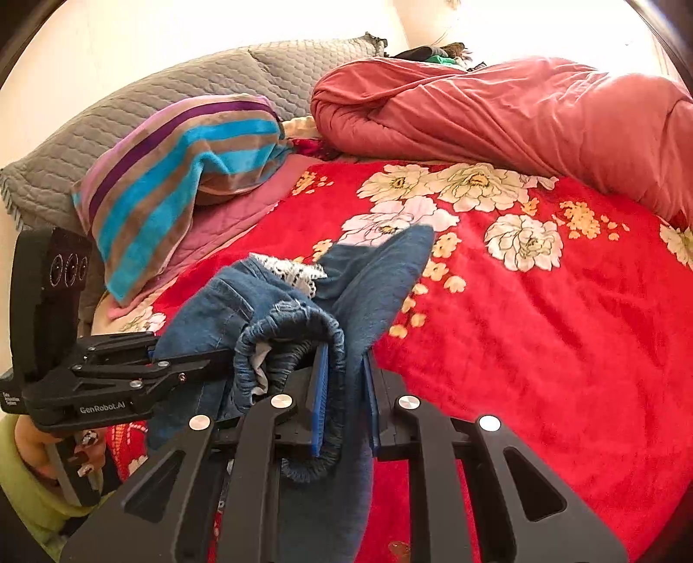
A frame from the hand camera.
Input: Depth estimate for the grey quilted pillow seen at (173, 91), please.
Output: About 56.9 centimetres.
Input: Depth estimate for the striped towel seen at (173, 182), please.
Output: About 43.0 centimetres.
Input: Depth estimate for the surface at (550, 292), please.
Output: About 20.4 centimetres.
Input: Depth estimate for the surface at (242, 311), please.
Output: About 15.7 centimetres.
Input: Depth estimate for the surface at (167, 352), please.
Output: About 14.2 centimetres.
